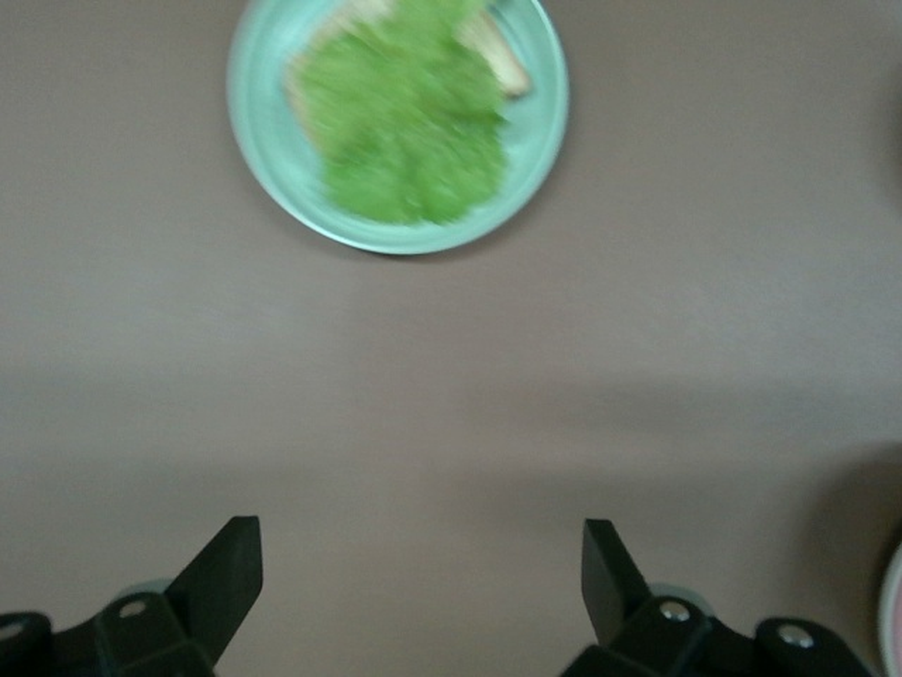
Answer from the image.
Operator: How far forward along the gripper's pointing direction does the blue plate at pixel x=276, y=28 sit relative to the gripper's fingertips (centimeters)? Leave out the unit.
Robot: 19.1
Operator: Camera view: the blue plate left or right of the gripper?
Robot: left
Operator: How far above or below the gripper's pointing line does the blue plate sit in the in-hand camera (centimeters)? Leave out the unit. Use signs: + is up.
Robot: +24.1
